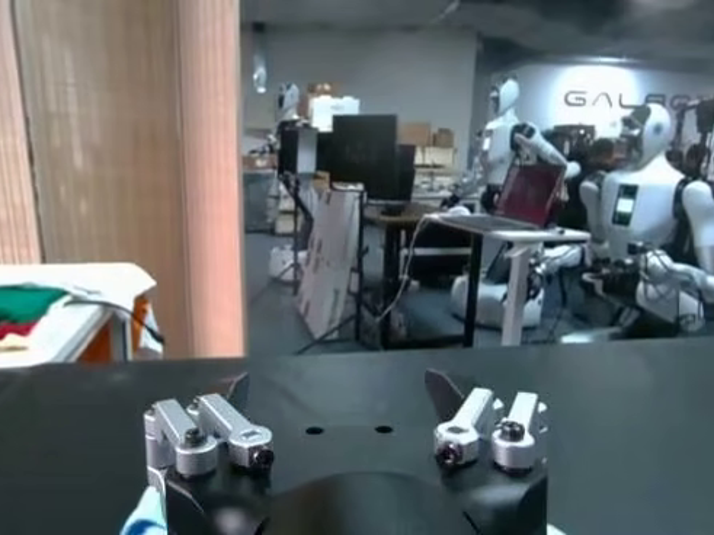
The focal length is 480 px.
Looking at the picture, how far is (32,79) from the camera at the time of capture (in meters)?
1.43

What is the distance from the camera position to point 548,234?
1736mm

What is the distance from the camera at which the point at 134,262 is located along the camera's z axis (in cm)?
174.3

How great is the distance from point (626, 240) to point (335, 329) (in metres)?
1.42

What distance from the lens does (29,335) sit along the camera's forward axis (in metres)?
0.64

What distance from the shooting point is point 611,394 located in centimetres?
57.2

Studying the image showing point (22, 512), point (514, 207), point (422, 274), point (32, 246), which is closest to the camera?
point (22, 512)

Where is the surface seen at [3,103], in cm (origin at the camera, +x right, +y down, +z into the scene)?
(-112.3, -52.0, 142.5)

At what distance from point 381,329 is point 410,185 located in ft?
4.19

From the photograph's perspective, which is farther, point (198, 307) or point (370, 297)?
point (370, 297)

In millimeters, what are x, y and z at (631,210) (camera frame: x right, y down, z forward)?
(1062, -222, 1927)

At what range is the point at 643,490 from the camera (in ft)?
1.36

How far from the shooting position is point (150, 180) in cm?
172.7

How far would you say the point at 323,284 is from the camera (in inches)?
112.71

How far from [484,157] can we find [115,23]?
217.0cm

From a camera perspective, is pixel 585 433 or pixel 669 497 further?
pixel 585 433

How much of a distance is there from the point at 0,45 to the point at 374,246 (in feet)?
5.75

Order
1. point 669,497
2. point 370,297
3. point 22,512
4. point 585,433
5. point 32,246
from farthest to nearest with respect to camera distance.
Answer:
point 370,297 > point 32,246 > point 585,433 > point 669,497 > point 22,512

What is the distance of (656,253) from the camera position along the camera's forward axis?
1616 mm

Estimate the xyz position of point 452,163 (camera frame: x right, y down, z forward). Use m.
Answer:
(1.026, -1.121, 5.253)

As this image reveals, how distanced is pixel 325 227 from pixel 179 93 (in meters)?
1.32

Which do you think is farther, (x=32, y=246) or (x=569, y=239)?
(x=569, y=239)

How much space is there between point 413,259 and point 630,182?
2.37 m
